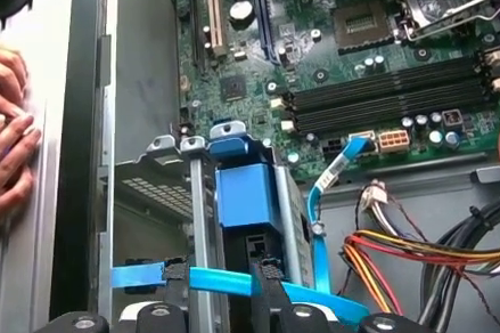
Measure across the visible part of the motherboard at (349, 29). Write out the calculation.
Physical span ≈ 24.9 cm
Edge pixels: (179, 57), (494, 6)
Apparent span = sqrt((494 - 179)^2 + (57 - 6)^2) = 319 px
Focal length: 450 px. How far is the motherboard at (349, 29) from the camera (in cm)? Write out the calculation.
Depth = focal length * physical span / apparent span = 450 * 24.9 / 319 = 35.1 cm
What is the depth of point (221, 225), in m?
0.198
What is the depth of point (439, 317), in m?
0.233
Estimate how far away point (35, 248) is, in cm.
41.9
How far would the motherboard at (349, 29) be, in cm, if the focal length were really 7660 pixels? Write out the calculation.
Depth = focal length * physical span / apparent span = 7660 * 24.9 / 319 = 597.9 cm
